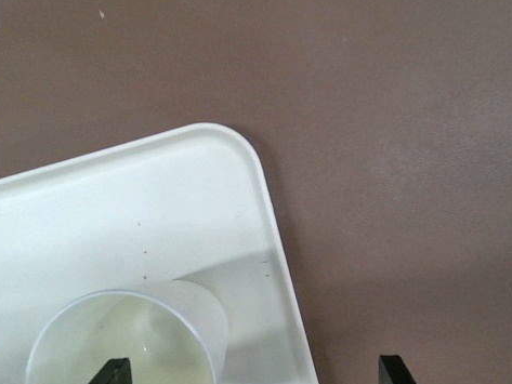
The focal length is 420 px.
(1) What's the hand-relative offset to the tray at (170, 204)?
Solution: left by 0.054 m; up by 0.054 m; forward by 0.088 m
